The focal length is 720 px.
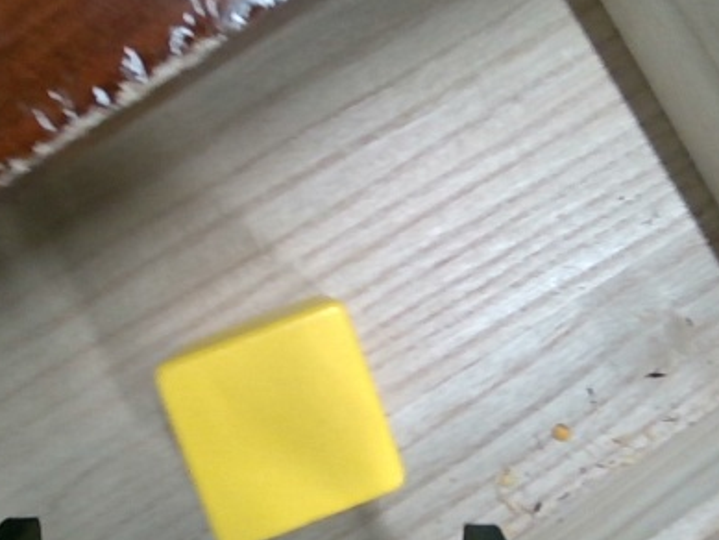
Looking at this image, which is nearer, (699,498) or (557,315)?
(699,498)

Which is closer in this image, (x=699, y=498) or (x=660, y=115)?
(x=699, y=498)

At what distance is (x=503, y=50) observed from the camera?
22.7cm

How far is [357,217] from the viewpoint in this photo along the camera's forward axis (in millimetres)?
222

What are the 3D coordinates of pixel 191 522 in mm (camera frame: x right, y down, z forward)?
(-52, 78, 216)

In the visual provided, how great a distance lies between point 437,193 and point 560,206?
0.04m

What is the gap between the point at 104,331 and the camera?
21.3cm

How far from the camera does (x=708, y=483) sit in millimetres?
206

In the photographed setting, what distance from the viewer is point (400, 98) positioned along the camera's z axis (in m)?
0.22

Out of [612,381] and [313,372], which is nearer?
[313,372]

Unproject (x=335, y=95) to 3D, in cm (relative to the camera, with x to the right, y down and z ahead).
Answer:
(-0.8, -5.4, 22.1)

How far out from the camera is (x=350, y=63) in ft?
0.73

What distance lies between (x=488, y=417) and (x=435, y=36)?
120mm

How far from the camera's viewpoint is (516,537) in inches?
9.01

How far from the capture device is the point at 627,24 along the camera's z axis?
0.23 meters

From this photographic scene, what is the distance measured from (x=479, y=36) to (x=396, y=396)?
11.5cm

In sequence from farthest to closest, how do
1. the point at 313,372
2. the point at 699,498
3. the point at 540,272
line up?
the point at 540,272, the point at 699,498, the point at 313,372

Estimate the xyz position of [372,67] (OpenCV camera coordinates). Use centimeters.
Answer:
(0.4, -6.2, 22.2)

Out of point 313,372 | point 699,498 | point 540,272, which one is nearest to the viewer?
point 313,372

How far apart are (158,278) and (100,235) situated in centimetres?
2.2

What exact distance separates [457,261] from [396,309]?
0.080 feet

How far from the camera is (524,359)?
22.9 centimetres

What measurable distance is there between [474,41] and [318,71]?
0.05 meters
